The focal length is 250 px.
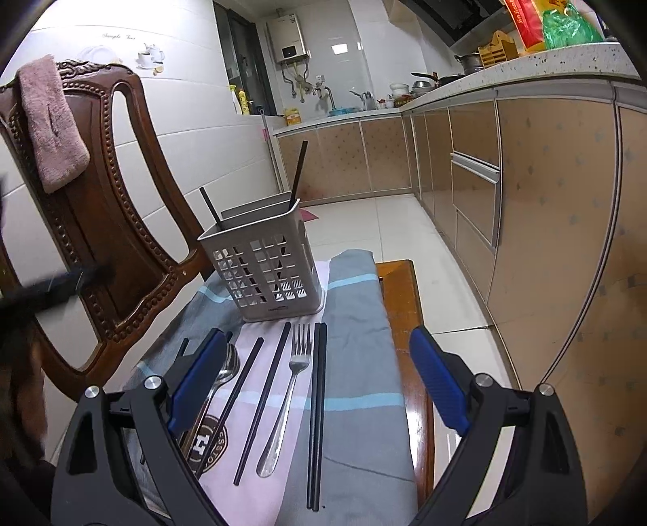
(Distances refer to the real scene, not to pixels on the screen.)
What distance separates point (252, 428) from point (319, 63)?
2.870m

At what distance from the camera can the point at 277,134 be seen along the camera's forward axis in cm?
200.3

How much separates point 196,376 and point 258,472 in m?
0.171

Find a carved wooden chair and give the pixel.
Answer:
(101, 227)

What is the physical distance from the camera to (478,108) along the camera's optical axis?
0.513 meters

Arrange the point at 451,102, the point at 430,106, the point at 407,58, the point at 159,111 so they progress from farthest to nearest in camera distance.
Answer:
the point at 407,58, the point at 430,106, the point at 159,111, the point at 451,102

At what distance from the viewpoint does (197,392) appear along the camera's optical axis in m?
0.076

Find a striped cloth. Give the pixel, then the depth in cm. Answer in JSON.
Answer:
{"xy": [360, 324], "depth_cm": 30.8}

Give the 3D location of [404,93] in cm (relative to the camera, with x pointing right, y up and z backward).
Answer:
(70.3, 140.7, -164.0)

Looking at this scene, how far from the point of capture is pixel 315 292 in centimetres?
35.2

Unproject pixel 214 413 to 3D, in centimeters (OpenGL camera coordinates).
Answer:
(-12.3, -17.6, -23.2)

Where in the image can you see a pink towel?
(53, 121)

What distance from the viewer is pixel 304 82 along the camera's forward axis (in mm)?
2132

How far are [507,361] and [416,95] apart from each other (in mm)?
1960

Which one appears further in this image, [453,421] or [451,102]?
[451,102]

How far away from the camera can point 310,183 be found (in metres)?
2.246

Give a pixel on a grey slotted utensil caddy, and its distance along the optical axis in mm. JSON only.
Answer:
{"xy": [265, 267], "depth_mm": 328}

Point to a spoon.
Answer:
(227,368)

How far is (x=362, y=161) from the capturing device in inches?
80.50

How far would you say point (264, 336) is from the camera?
13.42 inches

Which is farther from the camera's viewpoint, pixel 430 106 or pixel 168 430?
pixel 430 106

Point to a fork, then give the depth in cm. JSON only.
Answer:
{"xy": [297, 364], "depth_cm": 28.1}

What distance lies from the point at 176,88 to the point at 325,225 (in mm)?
1369
